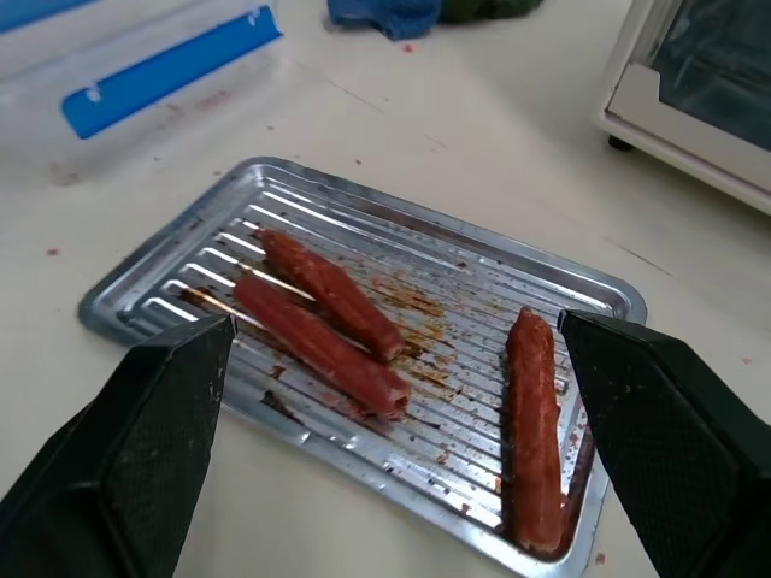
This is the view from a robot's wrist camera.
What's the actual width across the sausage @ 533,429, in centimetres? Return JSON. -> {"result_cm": 1.7}
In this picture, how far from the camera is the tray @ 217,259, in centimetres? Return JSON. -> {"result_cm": 25.5}
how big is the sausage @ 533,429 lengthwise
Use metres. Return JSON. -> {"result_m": 0.096}
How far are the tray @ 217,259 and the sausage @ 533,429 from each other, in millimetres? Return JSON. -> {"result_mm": 178}
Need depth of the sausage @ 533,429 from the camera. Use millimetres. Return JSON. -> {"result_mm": 177}
